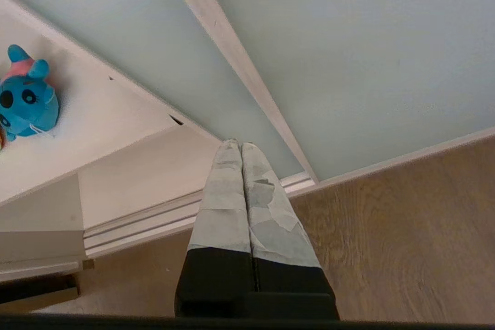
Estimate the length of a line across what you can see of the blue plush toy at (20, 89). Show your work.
Actual span: about 18.4 cm
Endpoints: (9, 47), (32, 134)
Span in pixels = sqrt((32 - 9)^2 + (134 - 47)^2) = 90 px
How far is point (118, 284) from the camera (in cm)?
111.4
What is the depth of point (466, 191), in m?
0.796
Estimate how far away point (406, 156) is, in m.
0.795
